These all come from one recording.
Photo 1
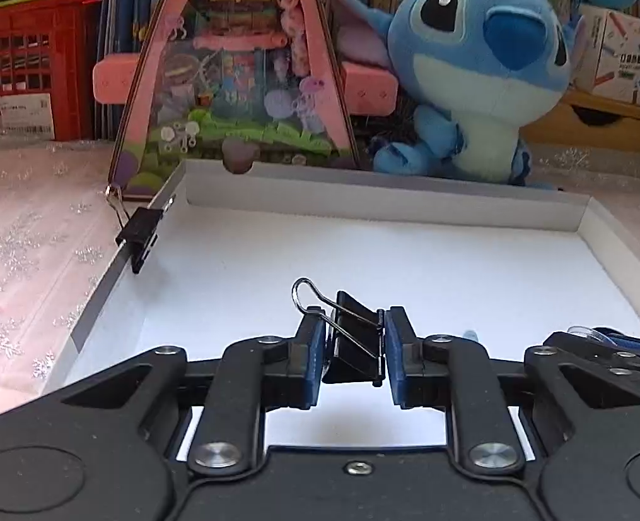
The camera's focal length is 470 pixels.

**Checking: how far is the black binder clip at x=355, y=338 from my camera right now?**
15.4 cm.

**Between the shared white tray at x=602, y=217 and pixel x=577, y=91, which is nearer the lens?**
The shared white tray at x=602, y=217.

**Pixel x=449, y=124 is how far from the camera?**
31.0 cm.

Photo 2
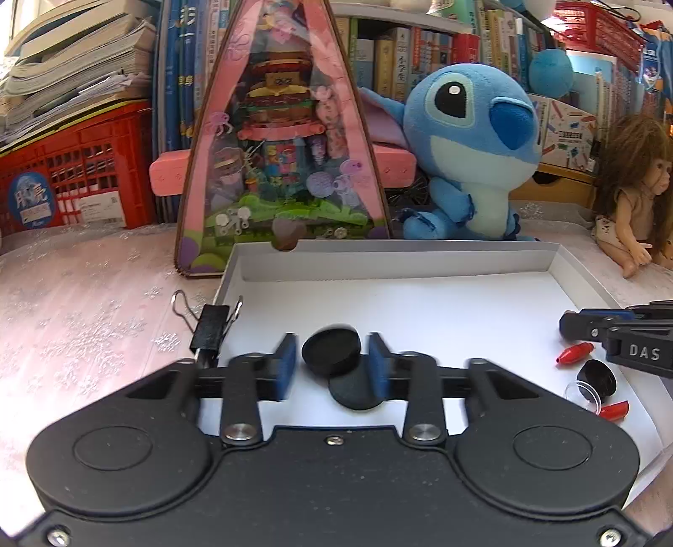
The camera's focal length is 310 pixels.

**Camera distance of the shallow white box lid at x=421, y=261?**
24.3 cm.

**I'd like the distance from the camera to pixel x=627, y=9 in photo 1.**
37.0 cm.

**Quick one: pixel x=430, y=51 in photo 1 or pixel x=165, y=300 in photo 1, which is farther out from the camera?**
Pixel x=430, y=51 in photo 1.

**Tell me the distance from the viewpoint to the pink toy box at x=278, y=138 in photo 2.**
21.4 cm.

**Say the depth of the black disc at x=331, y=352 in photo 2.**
16.9 cm.

